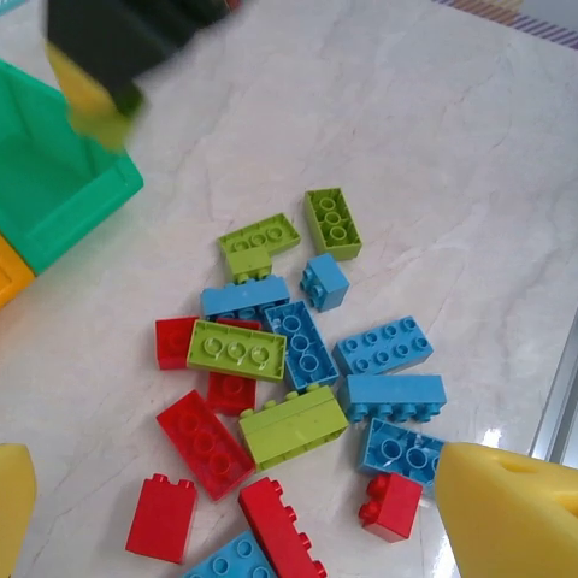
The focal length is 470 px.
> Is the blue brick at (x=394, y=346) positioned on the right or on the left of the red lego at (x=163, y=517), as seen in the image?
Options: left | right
right
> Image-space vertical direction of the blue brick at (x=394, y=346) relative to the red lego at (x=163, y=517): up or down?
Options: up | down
up
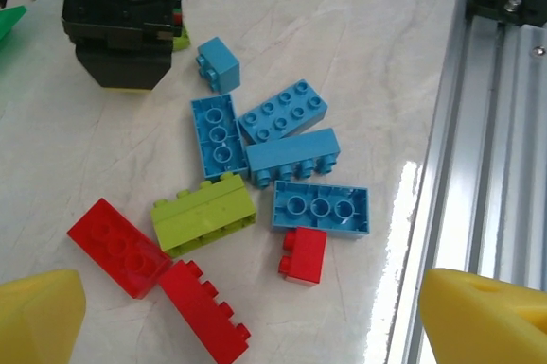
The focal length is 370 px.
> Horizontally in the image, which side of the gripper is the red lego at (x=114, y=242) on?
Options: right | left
left
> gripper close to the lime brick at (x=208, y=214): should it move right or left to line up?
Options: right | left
left
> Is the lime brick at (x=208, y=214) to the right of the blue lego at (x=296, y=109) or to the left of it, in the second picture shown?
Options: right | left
left
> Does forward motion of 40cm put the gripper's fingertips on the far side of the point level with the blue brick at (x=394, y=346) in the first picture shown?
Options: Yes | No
Yes
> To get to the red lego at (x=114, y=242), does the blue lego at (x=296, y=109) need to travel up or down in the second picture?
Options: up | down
down
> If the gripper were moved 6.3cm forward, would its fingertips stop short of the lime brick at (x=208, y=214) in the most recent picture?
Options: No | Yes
Yes
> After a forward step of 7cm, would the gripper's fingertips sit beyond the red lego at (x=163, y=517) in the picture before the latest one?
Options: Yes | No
No
